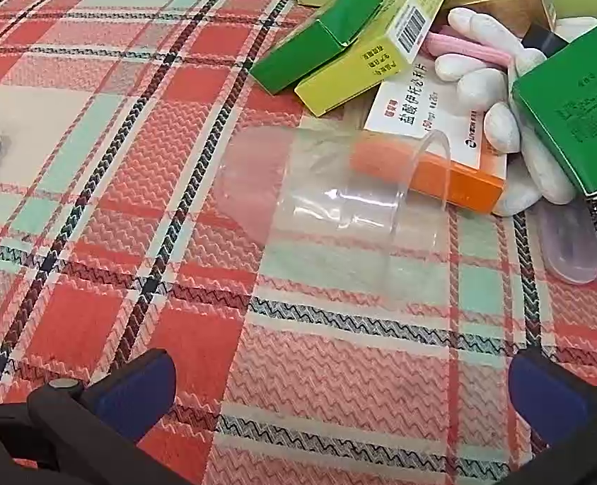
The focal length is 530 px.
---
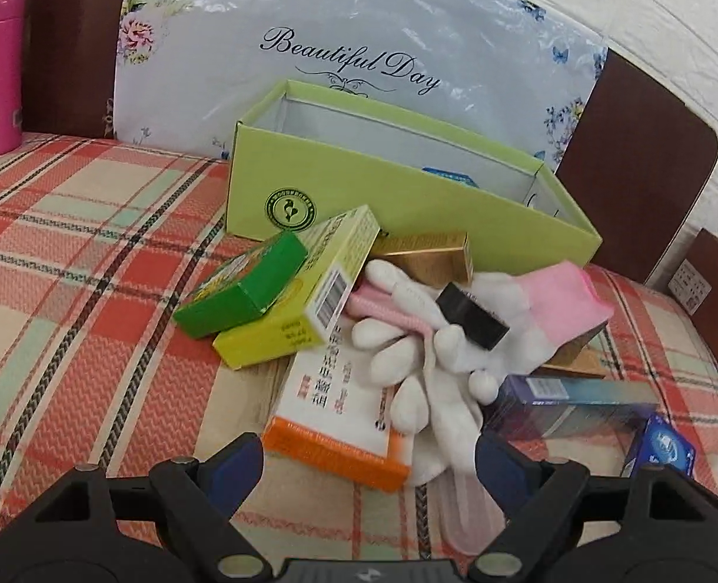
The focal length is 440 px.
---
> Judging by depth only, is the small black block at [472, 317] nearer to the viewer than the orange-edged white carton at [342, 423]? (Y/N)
N
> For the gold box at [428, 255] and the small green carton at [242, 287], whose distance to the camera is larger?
the gold box
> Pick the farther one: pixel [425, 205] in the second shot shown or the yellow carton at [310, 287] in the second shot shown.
pixel [425, 205] in the second shot shown
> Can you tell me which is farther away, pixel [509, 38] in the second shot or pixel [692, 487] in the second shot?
pixel [509, 38] in the second shot
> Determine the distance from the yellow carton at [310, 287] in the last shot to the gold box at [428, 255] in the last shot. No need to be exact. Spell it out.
ten centimetres
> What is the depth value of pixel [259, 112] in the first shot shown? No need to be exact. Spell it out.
twenty-seven centimetres
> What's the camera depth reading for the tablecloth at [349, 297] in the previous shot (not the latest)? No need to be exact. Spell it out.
twenty centimetres
